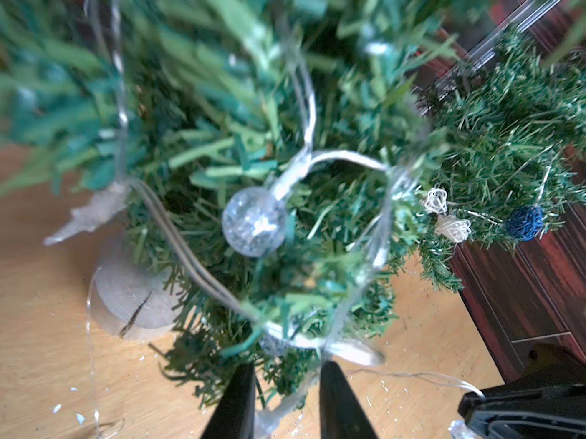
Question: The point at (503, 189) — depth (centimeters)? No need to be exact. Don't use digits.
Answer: twenty-nine centimetres

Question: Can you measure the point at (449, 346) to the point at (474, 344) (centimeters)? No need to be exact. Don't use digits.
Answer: eleven centimetres

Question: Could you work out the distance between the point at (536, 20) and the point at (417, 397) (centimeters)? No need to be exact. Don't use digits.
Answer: seventy-four centimetres

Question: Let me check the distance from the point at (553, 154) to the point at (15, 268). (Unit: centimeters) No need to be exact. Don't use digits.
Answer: forty-nine centimetres

